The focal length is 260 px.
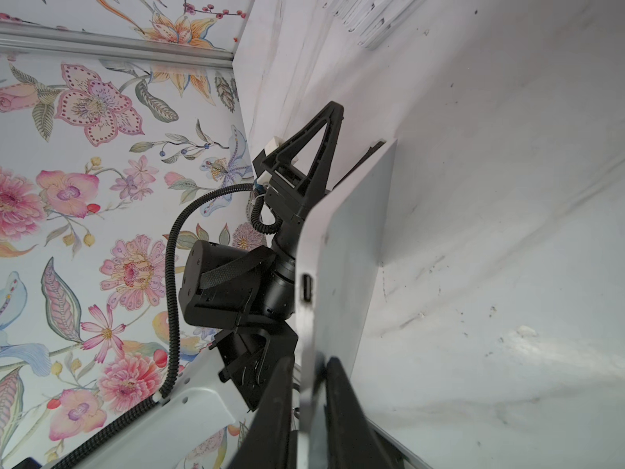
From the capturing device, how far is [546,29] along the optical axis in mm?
165

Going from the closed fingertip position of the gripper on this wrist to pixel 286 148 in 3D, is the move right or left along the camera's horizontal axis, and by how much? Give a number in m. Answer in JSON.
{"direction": "left", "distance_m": 0.021}

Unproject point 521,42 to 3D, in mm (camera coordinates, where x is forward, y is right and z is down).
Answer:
(176, 142, -122)

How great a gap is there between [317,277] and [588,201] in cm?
19.3

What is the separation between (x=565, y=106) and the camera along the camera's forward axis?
0.541 feet

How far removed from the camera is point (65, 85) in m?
0.521

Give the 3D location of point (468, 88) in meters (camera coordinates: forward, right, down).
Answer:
(0.209, 0.125, -0.109)

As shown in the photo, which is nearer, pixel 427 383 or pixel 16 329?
pixel 427 383

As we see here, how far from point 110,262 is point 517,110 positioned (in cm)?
69.4

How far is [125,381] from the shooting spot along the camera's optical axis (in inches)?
21.84

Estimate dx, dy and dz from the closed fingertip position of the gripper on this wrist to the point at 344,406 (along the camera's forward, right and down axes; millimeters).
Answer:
(-25, 10, -5)

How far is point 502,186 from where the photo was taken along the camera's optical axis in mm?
202

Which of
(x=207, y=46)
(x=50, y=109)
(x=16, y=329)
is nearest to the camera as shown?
(x=16, y=329)

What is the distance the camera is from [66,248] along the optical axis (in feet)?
1.689

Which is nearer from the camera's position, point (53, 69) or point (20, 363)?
point (20, 363)

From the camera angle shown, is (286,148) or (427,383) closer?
(286,148)

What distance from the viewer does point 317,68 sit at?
1.177ft

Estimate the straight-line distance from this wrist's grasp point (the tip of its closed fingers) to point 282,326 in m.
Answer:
0.177

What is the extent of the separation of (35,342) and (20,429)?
0.139 metres

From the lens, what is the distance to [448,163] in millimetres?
234

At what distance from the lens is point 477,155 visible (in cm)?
21.2

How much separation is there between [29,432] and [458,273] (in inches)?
29.63

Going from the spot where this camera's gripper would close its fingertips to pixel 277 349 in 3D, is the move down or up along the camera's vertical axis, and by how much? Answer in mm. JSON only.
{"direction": "down", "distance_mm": 55}

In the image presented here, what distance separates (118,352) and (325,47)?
66.1 centimetres

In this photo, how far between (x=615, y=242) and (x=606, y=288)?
2.8 centimetres

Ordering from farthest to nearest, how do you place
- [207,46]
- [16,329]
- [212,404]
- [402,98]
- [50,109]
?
[207,46] > [50,109] > [16,329] > [402,98] > [212,404]

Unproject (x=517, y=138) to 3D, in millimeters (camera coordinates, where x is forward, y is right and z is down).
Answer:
(188, 147, -64)
